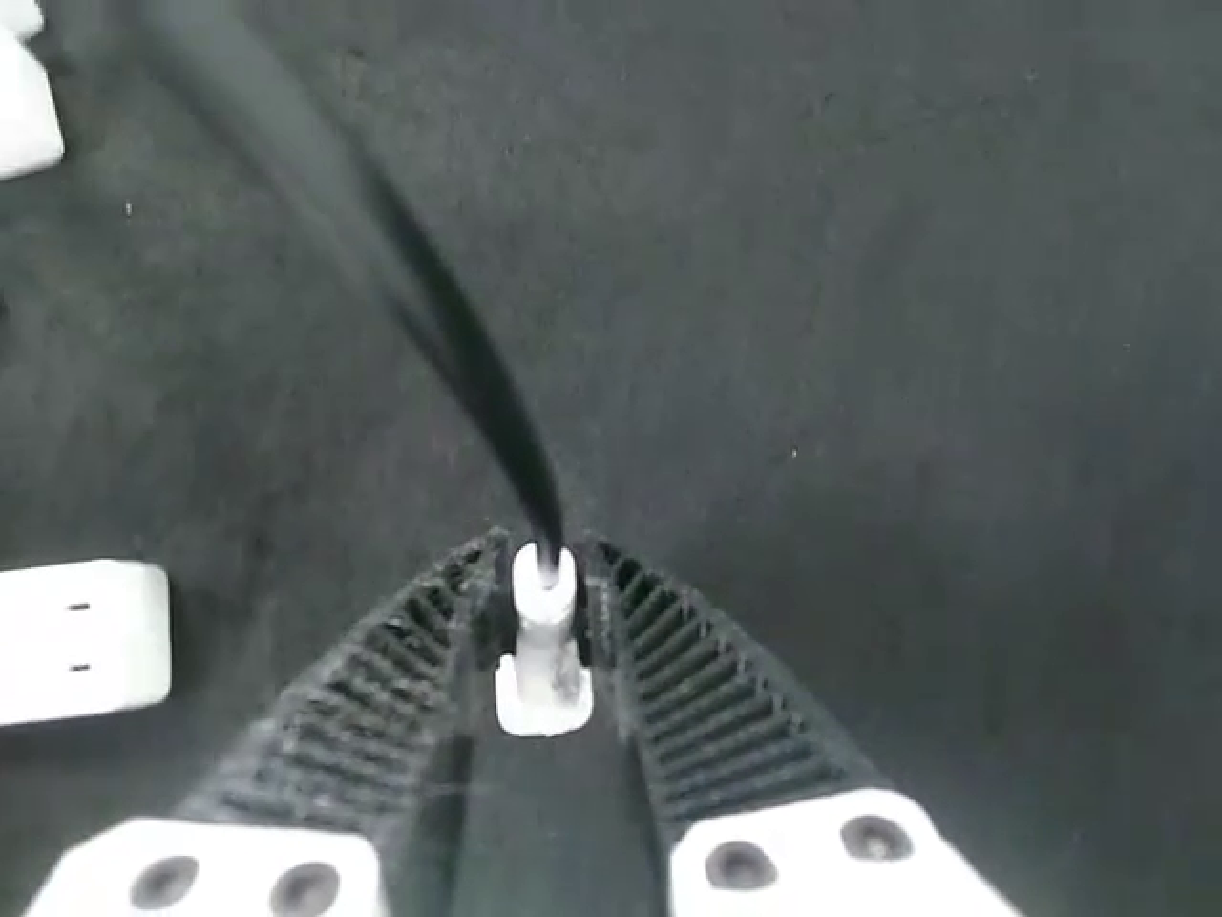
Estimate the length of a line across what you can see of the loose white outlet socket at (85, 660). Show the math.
Physical size: about 2.9 cm
Endpoints: (85, 562), (85, 715)
Size in pixels = 715 - 562 = 153 px
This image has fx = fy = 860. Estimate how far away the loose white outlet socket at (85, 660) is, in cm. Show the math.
Distance = focal length * physical size / size in pixels = 860 * 2.9 / 153 = 16.3 cm
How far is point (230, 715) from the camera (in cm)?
18.5
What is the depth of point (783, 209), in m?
0.21
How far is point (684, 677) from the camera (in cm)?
9.9
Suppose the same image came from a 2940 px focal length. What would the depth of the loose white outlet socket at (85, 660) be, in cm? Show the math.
Distance = focal length * physical size / size in pixels = 2940 * 2.9 / 153 = 55.7 cm
